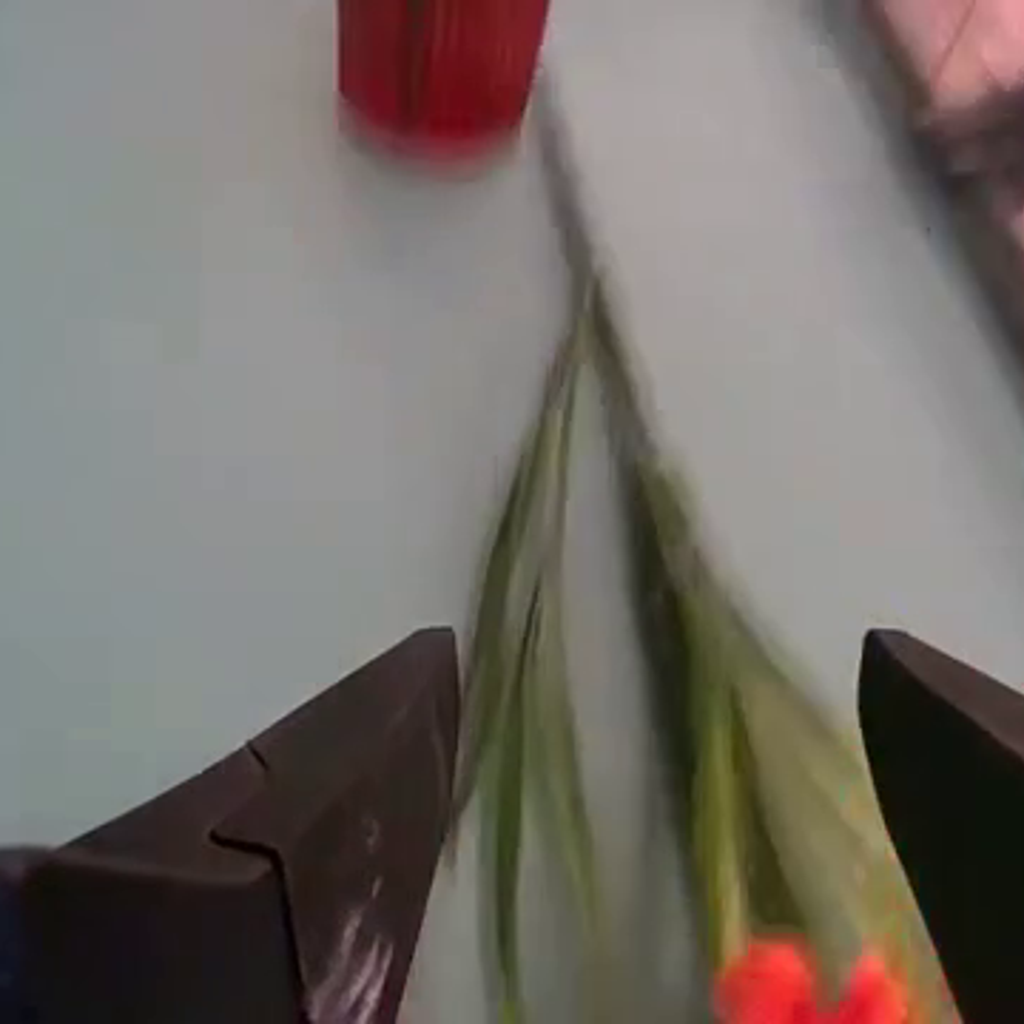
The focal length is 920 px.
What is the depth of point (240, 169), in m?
0.24
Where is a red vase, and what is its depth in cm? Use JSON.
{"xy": [436, 55], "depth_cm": 22.9}
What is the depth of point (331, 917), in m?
0.07
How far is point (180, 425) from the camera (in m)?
0.20
